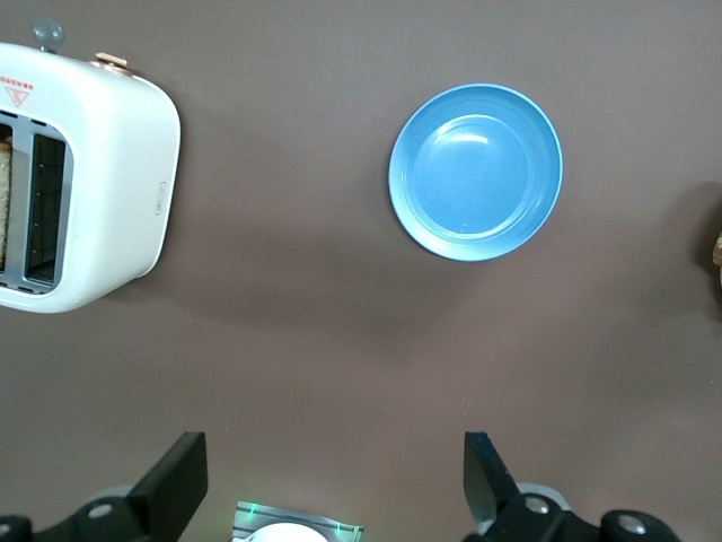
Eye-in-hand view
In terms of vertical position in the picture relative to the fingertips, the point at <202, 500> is further down.
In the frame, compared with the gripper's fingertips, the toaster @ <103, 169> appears higher.
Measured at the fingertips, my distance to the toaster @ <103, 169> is 13.0 in.
